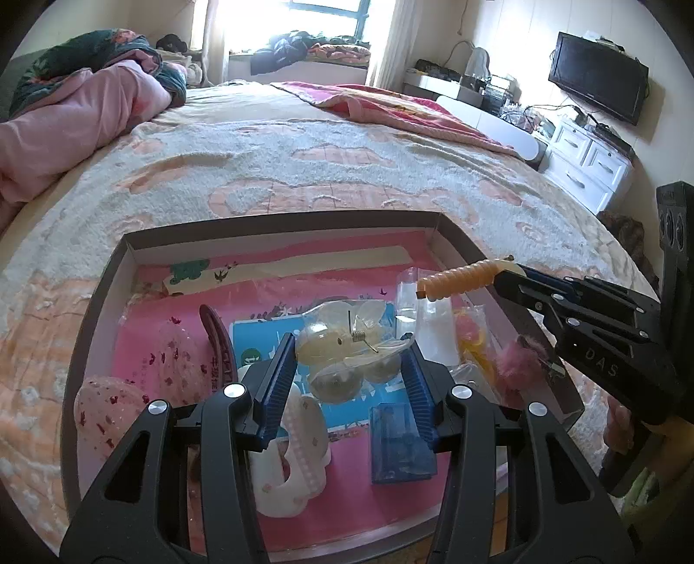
I wonder if point (262, 201) is further away from the camera than point (359, 87). (Y/N)
N.
which of point (534, 158) and point (408, 250) does the camera see from farther away
Reply in plain English.
The farther one is point (534, 158).
Camera-to-point (441, 303) range? Round it. Reply in plain English.
The depth is 17 cm.
